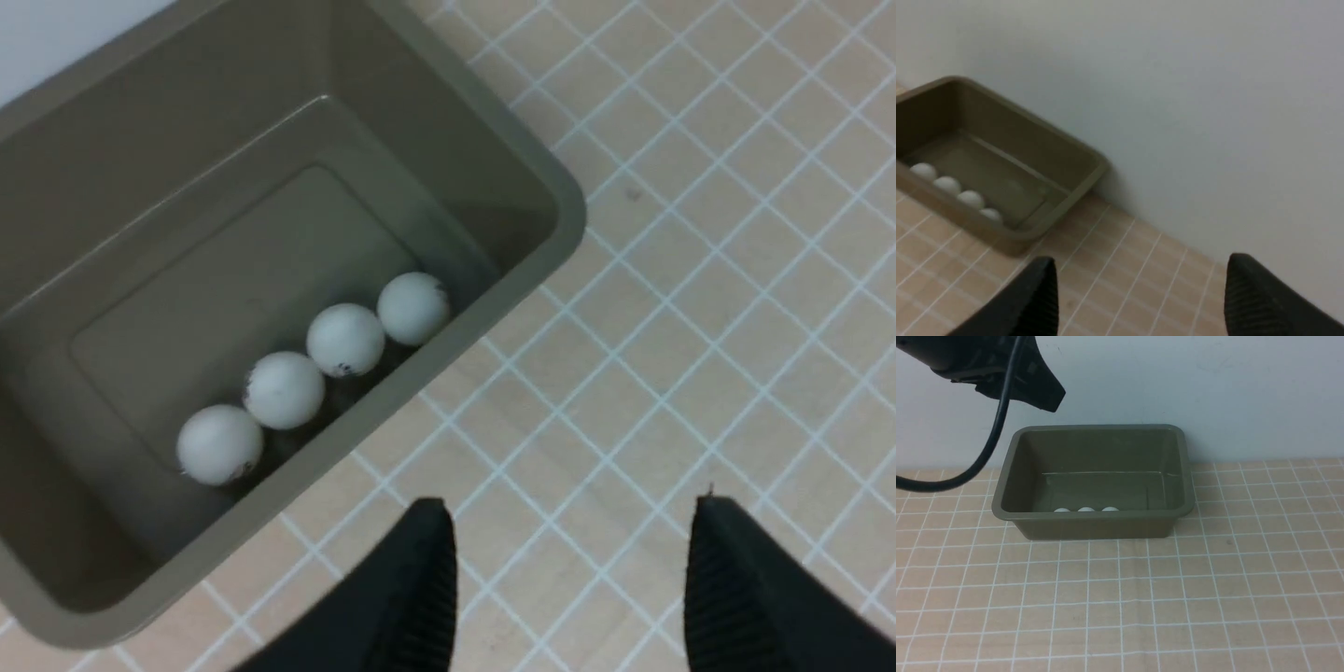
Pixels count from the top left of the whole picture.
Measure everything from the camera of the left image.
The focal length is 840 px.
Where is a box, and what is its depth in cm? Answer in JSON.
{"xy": [143, 140], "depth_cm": 44.0}
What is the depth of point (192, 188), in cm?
48.3
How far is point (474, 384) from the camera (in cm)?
47.4
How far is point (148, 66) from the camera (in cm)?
41.1
